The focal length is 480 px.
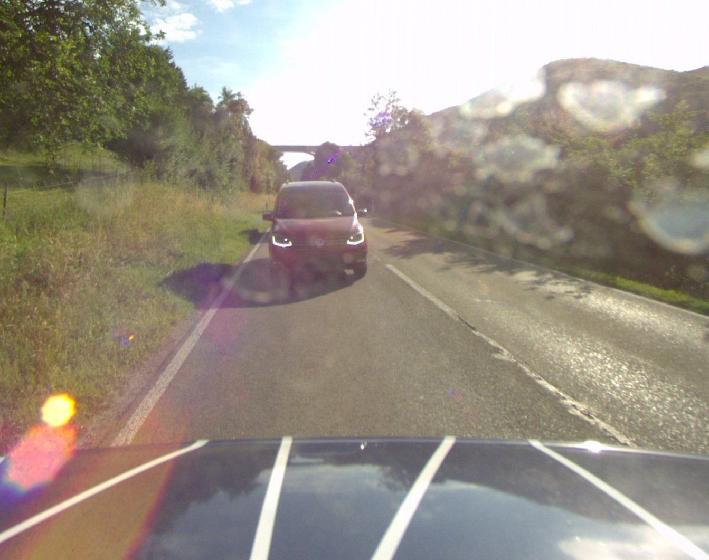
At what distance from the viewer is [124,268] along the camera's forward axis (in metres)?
9.09

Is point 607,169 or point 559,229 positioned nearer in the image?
point 607,169

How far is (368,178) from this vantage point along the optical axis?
68.3m

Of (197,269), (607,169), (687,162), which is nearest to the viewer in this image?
(197,269)

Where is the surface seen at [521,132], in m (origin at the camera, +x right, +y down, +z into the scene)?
(6.30, -5.78, 19.00)

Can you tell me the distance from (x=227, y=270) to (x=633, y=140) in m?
12.4

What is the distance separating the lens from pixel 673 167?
473 inches

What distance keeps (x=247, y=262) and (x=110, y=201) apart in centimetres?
664

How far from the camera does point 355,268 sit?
28.5 ft

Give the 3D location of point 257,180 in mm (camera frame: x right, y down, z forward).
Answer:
(-14564, -14432, 67730)

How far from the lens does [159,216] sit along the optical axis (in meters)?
14.0

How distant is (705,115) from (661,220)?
240cm

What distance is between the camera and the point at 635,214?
503 inches

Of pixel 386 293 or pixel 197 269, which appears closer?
pixel 386 293

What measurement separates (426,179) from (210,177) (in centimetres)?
1335

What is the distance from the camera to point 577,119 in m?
17.3

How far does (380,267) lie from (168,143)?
50.4 feet

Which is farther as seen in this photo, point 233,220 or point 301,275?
point 233,220

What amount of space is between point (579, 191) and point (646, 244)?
2.11 metres

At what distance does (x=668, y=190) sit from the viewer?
40.6ft

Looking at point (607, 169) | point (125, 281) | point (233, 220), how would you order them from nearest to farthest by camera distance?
1. point (125, 281)
2. point (607, 169)
3. point (233, 220)

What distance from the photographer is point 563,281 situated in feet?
31.0

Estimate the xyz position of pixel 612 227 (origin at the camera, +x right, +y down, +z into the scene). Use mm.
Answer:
(6381, -1435, 13168)
